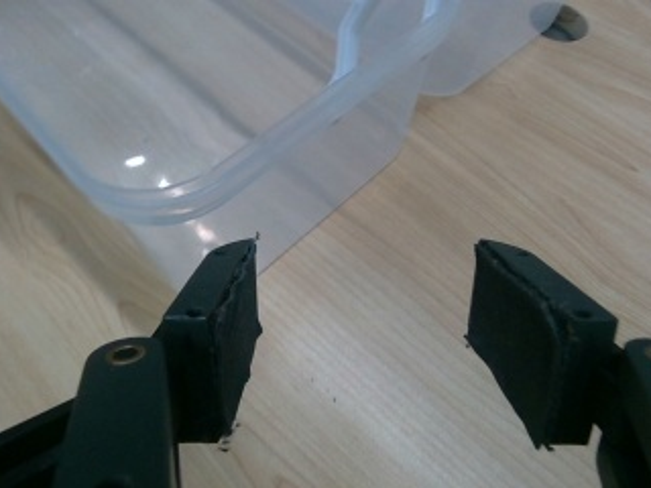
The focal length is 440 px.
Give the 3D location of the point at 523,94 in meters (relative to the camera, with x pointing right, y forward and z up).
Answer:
(0.141, 0.312, 0.106)

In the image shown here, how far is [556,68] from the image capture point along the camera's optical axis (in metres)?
0.328

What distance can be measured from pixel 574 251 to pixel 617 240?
2.9 centimetres

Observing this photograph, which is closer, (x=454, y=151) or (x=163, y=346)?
(x=163, y=346)

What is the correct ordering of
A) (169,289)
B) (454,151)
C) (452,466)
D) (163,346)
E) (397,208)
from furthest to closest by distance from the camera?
1. (454,151)
2. (397,208)
3. (169,289)
4. (452,466)
5. (163,346)

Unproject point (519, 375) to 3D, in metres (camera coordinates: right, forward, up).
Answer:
(0.036, 0.082, -0.024)

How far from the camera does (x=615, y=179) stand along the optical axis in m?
0.280

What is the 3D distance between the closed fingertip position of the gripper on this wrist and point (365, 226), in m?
0.143

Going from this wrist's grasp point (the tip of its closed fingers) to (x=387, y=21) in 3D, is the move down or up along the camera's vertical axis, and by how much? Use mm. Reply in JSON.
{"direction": "up", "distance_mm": 99}

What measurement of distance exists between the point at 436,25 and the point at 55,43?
27.6 centimetres

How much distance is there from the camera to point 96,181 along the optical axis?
0.465ft

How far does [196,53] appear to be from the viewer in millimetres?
316

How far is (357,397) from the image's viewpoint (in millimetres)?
210

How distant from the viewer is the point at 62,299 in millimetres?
226

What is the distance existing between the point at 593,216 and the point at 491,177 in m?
0.064

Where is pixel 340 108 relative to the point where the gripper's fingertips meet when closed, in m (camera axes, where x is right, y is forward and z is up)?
(-0.003, 0.060, 0.059)

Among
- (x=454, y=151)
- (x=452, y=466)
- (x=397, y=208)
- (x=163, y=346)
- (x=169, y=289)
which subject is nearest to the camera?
(x=163, y=346)

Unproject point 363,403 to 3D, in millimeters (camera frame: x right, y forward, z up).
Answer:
(18, 208, -75)

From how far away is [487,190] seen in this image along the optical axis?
271 mm

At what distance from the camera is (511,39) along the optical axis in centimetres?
31.6

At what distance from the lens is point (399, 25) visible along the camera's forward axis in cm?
18.9

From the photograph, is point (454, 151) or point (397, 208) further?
point (454, 151)

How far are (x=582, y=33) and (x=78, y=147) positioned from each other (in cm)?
38.1

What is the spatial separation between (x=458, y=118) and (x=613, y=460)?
0.264 m

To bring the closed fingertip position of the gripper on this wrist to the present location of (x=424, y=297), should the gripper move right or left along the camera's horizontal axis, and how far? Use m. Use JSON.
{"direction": "right", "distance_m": 0.043}

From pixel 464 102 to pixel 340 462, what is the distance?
24.2 cm
